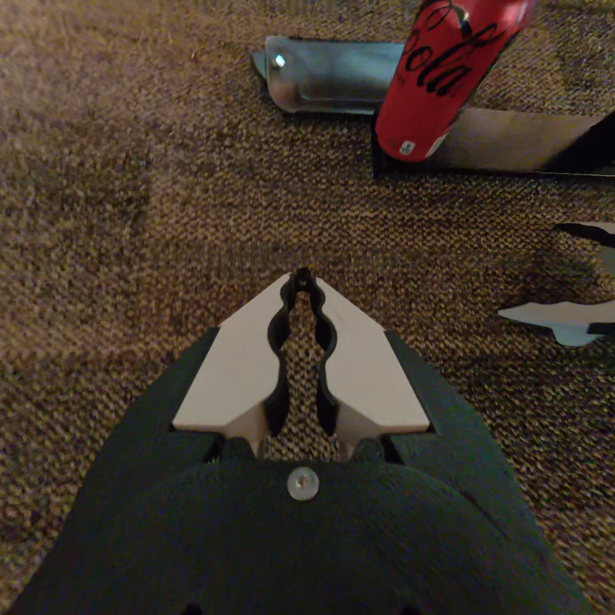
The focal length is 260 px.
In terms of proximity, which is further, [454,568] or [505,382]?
[505,382]

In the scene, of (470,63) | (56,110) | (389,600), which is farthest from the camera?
(56,110)

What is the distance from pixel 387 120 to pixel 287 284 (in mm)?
206

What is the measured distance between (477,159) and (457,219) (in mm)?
60

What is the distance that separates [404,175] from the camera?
0.956 ft

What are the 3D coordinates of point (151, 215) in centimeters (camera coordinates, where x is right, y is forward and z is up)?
(-15.5, 25.6, 9.1)

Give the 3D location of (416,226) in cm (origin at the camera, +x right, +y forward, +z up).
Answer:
(11.9, 28.0, 8.8)

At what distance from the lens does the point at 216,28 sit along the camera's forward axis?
309 millimetres

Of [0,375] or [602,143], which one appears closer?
[0,375]

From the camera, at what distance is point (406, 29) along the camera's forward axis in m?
0.334

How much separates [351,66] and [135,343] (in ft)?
1.248

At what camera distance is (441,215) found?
285 mm

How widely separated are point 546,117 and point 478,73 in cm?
19.2

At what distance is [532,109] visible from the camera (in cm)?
32.4

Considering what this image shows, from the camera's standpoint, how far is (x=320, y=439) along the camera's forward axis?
0.748ft

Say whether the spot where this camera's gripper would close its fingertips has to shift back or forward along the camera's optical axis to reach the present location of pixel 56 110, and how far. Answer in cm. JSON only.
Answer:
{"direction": "forward", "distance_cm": 11.7}

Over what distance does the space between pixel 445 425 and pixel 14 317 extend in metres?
0.335

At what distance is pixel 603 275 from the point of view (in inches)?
11.26

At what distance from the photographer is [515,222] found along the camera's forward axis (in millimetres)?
291

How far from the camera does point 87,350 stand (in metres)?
0.227

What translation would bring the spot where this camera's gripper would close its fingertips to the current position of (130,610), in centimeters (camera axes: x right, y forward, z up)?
(-2.5, -11.6, -5.7)

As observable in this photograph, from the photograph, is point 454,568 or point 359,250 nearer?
point 454,568

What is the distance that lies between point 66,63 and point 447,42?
15.12 inches

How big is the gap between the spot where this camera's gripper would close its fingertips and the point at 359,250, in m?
0.136

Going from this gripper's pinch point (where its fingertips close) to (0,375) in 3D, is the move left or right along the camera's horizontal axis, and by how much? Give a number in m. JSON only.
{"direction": "left", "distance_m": 0.258}

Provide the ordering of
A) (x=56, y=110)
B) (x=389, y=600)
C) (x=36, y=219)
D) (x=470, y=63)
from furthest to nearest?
1. (x=56, y=110)
2. (x=36, y=219)
3. (x=470, y=63)
4. (x=389, y=600)

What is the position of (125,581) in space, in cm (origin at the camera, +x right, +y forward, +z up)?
(-2.7, 3.9, -4.1)
